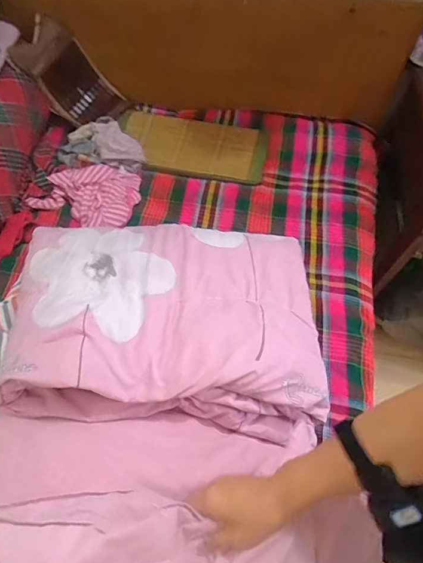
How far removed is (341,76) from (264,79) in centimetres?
24.1

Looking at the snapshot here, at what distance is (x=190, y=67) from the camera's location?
1.320m

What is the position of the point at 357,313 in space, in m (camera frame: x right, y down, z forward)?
(0.340, 0.075, 0.931)

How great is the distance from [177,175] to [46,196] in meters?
0.383

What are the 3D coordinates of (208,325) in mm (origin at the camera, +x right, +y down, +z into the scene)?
(-6, 74, 652)

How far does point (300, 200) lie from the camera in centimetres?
107.8

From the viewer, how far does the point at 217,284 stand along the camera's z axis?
0.708m

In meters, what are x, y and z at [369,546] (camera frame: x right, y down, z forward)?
(0.208, 0.352, 0.526)

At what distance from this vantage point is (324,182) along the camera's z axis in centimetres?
111.6

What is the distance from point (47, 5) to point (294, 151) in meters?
0.867

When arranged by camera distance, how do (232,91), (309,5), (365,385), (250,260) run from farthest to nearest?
(232,91), (309,5), (365,385), (250,260)

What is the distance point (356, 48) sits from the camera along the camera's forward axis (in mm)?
1100

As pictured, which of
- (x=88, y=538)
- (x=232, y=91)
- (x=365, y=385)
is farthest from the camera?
(x=232, y=91)

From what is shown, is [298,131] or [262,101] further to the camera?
[262,101]

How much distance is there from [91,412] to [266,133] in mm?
1008

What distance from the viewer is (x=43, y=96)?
109.3cm

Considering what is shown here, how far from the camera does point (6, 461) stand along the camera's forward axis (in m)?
0.519

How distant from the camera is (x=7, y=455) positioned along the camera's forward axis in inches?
20.65

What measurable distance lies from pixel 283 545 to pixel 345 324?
54.6 centimetres

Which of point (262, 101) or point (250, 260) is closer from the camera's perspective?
point (250, 260)

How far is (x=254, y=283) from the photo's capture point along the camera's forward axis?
2.432 ft

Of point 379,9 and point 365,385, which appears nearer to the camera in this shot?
point 365,385

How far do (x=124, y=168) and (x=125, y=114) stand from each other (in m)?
0.203
